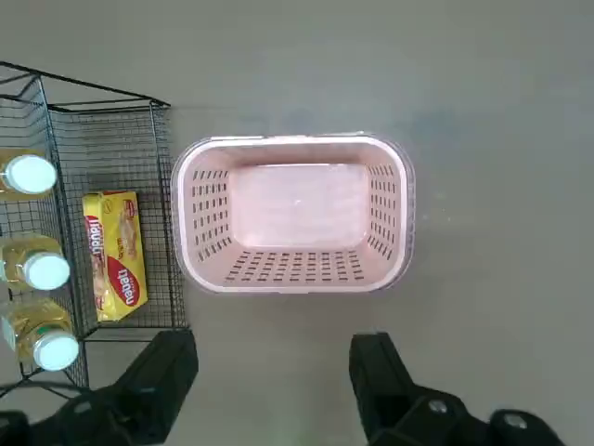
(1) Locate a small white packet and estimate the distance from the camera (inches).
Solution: I don't see any small white packet in this image.
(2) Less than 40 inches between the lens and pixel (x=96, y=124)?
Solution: Yes.
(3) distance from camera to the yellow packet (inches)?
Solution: 22.2 inches.
